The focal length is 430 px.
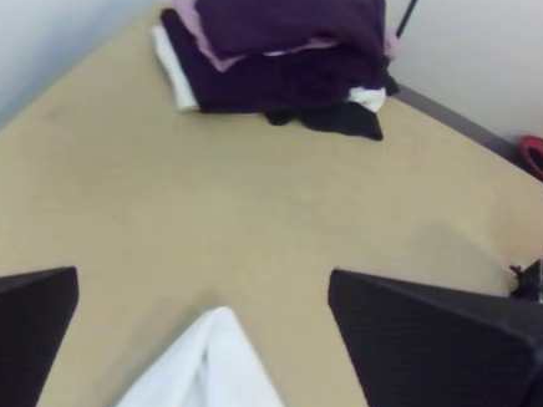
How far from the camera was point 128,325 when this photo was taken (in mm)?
351

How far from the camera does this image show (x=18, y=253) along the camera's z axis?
0.354 m

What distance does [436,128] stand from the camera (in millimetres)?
628

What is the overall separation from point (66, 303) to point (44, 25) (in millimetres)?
548

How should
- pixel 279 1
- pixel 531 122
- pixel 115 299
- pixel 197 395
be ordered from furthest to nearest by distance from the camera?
pixel 531 122 → pixel 279 1 → pixel 115 299 → pixel 197 395

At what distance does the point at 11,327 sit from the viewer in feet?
0.224

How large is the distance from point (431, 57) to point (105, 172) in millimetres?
1786

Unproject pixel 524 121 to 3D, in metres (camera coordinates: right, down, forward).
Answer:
(1.290, -0.376, 1.861)

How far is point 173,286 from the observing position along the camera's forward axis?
0.383 metres

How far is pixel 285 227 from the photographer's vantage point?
45.5 centimetres

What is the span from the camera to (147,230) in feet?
1.341

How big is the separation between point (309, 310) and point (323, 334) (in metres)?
0.027

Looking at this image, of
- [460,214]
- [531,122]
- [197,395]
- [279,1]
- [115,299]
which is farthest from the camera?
[531,122]

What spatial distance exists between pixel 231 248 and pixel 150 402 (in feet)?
0.577

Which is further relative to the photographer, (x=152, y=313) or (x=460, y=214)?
(x=460, y=214)

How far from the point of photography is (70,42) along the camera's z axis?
0.572 m

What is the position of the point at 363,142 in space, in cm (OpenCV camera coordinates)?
(12.4, -7.9, 56.2)

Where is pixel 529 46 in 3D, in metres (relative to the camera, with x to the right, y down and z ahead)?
(1.180, -0.652, 1.569)

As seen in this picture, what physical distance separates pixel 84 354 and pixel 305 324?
0.202 m

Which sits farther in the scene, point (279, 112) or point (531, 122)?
point (531, 122)

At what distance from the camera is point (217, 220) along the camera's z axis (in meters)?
0.437

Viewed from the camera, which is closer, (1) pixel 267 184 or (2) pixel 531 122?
(1) pixel 267 184

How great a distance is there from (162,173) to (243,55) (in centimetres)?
16.7
